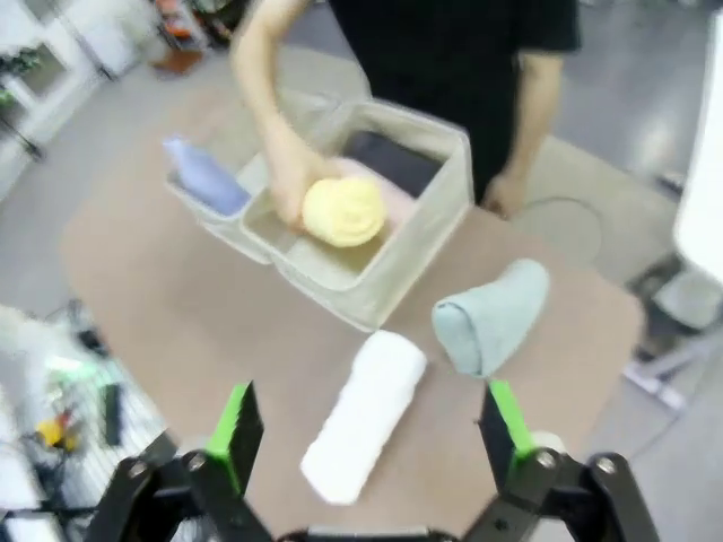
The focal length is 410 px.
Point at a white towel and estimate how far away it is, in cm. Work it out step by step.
Pixel: (388, 367)
Endpoints: (336, 404), (391, 433)
Apparent size = √((391 − 336)² + (433 − 404)²) = 62 px
True size ≈ 7.6 cm
Depth = focal length × true size / apparent size = 410 × 7.6 / 62 = 50.3 cm
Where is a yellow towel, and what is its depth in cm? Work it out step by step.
Pixel: (345, 213)
Endpoints: (303, 212), (385, 212)
Apparent size = 385 − 303 = 82 px
True size ≈ 10.6 cm
Depth = focal length × true size / apparent size = 410 × 10.6 / 82 = 53.0 cm
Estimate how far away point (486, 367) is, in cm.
48.1
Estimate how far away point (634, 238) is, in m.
1.439
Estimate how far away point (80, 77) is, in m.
2.936
